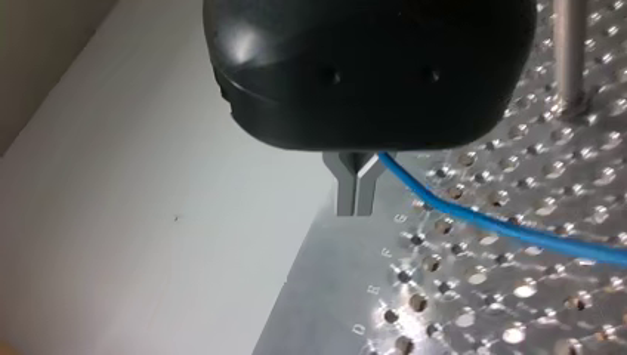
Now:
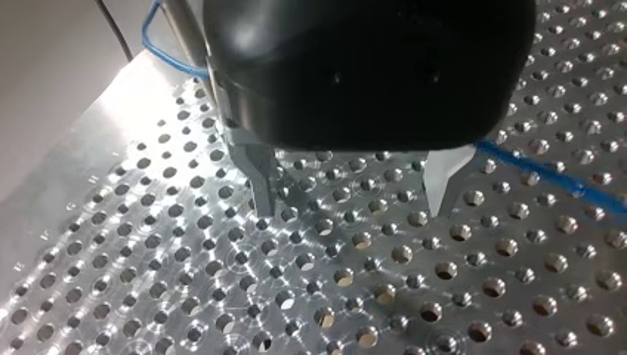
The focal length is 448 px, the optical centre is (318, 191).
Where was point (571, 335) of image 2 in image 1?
out of view
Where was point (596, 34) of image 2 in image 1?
out of view
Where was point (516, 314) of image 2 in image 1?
out of view
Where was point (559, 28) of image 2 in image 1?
out of view
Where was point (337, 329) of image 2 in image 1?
out of view
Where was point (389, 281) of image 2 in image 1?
out of view
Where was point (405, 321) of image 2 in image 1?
out of view
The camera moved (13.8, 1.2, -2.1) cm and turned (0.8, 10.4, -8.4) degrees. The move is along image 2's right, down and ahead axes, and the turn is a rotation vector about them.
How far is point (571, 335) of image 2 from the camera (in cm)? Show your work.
Match in image 1: out of view, so can't triangulate
Depth ≈ 17.5 cm
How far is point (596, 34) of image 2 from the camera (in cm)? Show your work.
Match in image 1: out of view, so can't triangulate
Depth ≈ 25.8 cm
